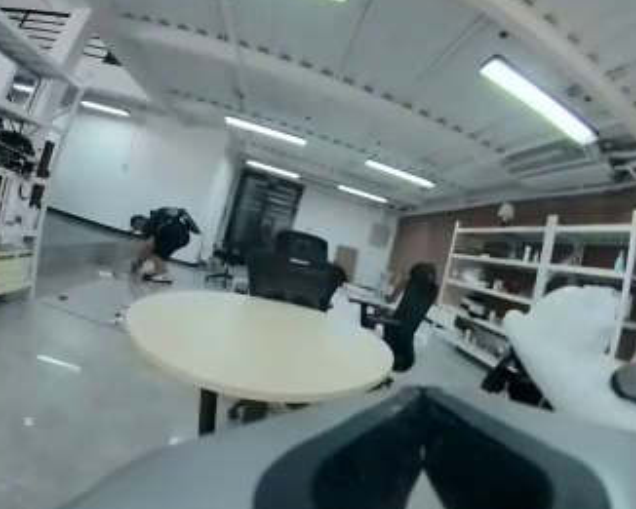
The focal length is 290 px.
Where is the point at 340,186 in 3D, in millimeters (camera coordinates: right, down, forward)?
(377, -1247, 5346)

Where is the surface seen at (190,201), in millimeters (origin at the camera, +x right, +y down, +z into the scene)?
(-2216, -875, 5162)

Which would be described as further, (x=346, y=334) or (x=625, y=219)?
(x=625, y=219)

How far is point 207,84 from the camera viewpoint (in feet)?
13.044

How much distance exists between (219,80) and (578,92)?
4196mm

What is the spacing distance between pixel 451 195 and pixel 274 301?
4.395 metres

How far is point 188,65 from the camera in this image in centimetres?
348.9

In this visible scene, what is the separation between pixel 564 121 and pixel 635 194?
1.533 metres

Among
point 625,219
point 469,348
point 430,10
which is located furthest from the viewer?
point 469,348

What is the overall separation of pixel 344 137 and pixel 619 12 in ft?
13.150

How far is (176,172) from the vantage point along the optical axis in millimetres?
5070

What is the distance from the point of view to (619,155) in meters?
1.789

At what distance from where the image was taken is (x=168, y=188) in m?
5.088

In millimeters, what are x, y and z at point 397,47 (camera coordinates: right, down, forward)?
(566, -1778, 2142)

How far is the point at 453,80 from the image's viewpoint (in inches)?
89.68

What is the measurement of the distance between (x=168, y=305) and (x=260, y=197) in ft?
14.740

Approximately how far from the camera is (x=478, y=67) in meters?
1.943

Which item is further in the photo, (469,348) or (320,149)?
(320,149)

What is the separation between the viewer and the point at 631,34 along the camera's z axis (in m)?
0.858

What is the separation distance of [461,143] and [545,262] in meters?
1.784

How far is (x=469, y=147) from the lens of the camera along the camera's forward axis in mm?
3188

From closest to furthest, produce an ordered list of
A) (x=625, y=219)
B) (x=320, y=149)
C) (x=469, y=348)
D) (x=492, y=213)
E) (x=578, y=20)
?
(x=578, y=20) < (x=625, y=219) < (x=469, y=348) < (x=492, y=213) < (x=320, y=149)

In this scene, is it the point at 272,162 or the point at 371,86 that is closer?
the point at 371,86
